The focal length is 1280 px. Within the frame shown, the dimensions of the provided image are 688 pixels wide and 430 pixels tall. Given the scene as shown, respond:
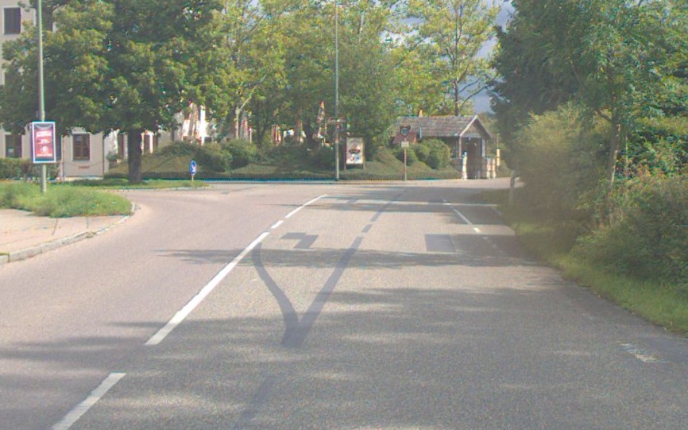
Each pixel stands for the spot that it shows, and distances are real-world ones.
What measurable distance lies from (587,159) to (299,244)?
20.4ft

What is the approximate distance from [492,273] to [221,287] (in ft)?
14.1

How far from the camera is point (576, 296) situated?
49.9 ft

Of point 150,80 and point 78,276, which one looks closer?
point 78,276

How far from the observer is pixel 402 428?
7432 mm

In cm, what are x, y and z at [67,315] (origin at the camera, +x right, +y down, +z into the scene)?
(-273, 94, 1287)

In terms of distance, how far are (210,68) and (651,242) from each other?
4120cm

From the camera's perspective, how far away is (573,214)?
22.0 metres

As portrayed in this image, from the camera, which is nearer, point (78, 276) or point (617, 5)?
point (78, 276)

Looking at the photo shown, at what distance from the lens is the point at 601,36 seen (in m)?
18.1

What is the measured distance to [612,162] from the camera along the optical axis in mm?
19742

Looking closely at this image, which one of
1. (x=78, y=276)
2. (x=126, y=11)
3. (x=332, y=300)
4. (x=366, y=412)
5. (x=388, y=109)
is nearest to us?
(x=366, y=412)

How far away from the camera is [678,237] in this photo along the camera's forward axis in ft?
50.3

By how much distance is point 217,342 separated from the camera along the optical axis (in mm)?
11116

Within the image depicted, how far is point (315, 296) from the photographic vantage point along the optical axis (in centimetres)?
1499

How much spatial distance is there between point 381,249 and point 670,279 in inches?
315

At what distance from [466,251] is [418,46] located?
186 ft

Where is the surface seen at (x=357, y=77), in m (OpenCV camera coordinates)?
(0.78, -7.18, 70.29)

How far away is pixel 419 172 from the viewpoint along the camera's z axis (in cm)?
7354

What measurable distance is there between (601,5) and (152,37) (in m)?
39.0

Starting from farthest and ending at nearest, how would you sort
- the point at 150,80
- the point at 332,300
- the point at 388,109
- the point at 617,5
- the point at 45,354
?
1. the point at 388,109
2. the point at 150,80
3. the point at 617,5
4. the point at 332,300
5. the point at 45,354

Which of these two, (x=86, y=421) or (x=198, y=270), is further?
(x=198, y=270)

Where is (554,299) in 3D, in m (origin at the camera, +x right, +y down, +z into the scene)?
(2.41, 0.92, 14.63)
